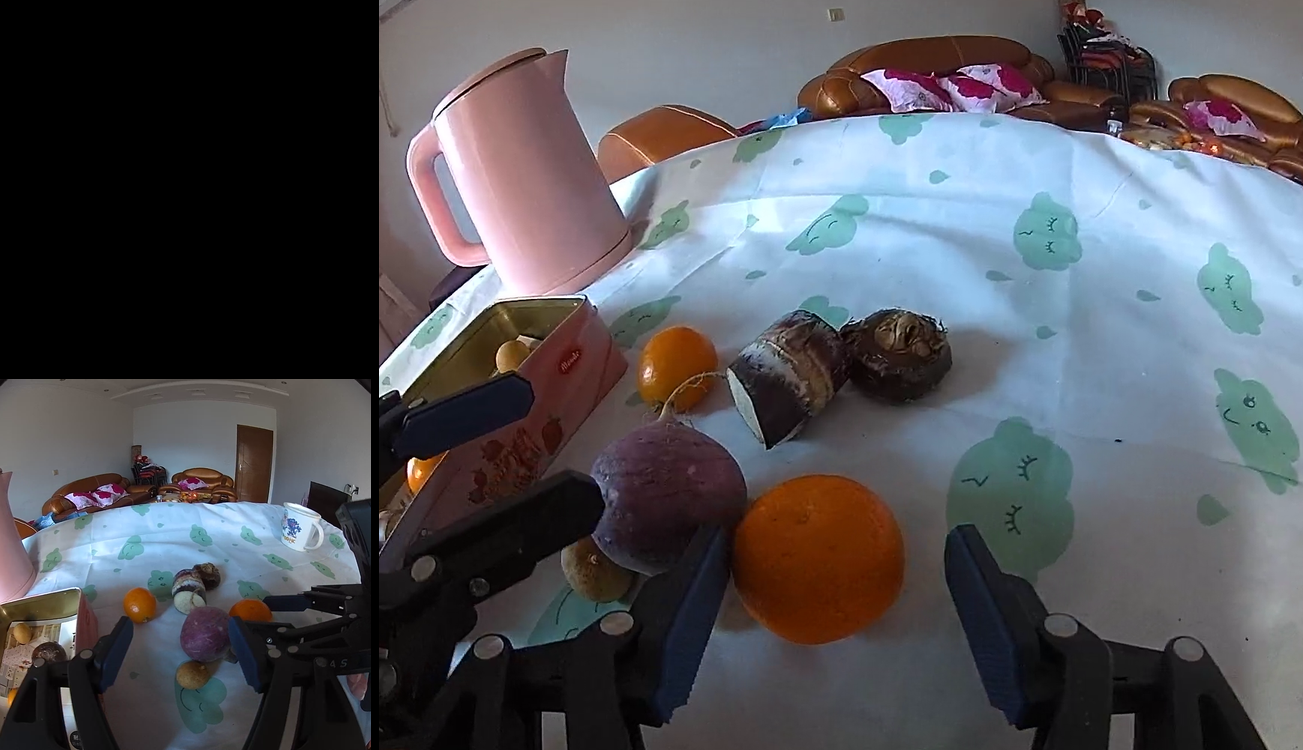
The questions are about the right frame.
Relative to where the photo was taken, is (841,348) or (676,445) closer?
(676,445)

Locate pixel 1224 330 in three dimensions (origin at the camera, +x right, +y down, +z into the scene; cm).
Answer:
(19.8, -2.9, 17.7)

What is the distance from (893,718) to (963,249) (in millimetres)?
235

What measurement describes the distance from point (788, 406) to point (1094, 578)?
4.52 inches

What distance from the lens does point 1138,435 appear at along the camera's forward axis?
14.4cm

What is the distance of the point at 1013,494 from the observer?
13.9cm

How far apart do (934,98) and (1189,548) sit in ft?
8.05

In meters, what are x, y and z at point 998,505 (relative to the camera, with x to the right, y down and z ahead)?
(0.051, 0.041, 0.138)

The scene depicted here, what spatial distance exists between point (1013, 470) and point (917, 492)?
0.03 m

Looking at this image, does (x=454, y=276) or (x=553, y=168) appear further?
(x=454, y=276)

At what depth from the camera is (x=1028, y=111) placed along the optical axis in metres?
2.18

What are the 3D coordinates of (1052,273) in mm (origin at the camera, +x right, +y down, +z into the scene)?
(115, -57, 230)

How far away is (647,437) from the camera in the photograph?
126 mm

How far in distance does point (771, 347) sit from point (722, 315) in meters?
0.11

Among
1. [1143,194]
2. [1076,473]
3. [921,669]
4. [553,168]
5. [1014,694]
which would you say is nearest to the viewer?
[1014,694]

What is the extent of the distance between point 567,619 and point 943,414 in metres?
0.16

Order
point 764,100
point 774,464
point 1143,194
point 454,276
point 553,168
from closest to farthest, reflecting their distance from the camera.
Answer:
point 774,464 < point 1143,194 < point 553,168 < point 454,276 < point 764,100

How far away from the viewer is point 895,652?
4.30 inches

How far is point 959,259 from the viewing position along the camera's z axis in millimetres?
247

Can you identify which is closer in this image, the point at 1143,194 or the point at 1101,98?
the point at 1143,194

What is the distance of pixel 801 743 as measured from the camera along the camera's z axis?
0.09 m

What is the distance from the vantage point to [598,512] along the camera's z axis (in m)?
0.10

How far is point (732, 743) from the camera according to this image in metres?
0.09
